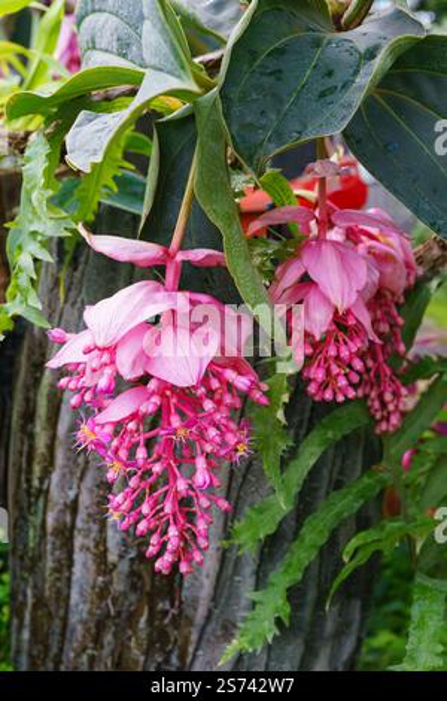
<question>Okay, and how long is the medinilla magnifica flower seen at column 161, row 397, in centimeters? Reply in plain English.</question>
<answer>Best guess, 26.8 cm.</answer>
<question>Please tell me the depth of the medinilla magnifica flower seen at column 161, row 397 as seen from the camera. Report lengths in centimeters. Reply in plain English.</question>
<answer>Close to 99.0 cm.</answer>
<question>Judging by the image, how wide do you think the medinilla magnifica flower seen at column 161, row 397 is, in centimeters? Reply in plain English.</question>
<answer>Something like 15.4 cm.</answer>
